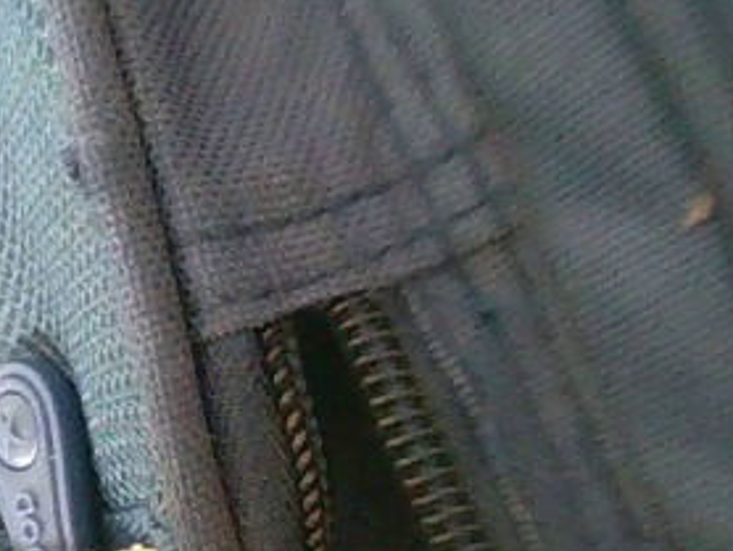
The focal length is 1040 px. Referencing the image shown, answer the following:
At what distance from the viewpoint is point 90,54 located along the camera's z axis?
8.0 centimetres

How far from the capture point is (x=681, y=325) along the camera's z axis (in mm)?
101

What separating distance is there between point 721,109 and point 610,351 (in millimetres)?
24

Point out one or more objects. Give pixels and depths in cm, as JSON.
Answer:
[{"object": "open zipper", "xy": [436, 486], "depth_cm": 9.2}]

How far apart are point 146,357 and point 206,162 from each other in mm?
16

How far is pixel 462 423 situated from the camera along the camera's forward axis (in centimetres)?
9.3

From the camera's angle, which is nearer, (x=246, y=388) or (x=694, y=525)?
(x=246, y=388)

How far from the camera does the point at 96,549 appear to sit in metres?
0.10

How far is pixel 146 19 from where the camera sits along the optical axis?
3.24 inches

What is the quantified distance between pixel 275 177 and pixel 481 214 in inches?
0.77

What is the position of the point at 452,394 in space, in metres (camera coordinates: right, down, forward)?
(0.007, 0.011, 0.092)

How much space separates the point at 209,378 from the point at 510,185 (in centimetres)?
3.3

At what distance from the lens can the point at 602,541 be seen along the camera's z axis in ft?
0.33

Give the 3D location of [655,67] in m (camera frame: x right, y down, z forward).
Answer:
(0.026, -0.019, 0.098)

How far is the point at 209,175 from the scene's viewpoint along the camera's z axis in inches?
3.26

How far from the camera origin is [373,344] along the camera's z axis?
89 millimetres
